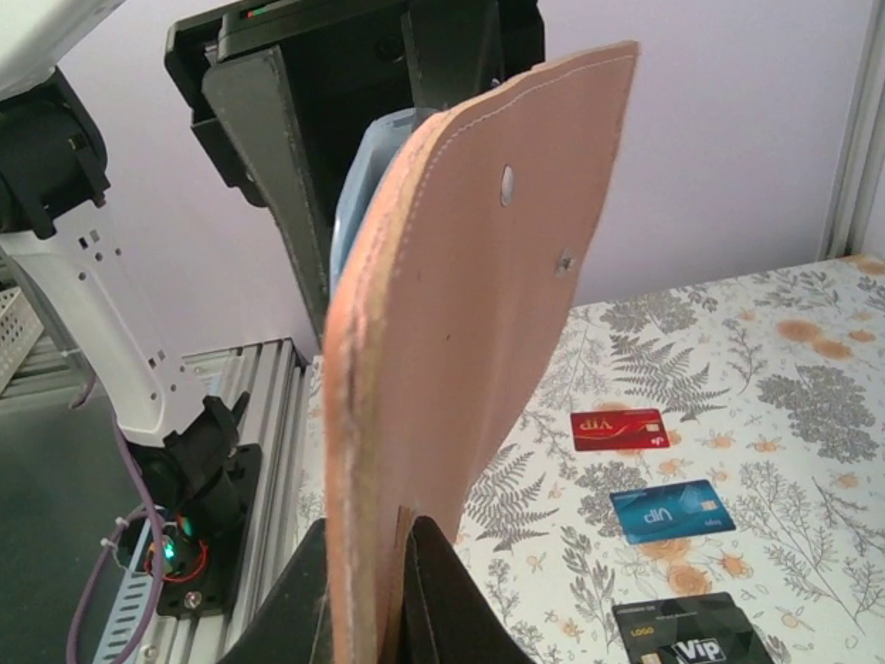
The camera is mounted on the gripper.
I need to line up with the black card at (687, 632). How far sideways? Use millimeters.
218 to the right
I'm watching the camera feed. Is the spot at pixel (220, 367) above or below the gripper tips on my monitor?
above
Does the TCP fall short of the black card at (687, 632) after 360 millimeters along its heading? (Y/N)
N
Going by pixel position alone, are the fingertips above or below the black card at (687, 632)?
above
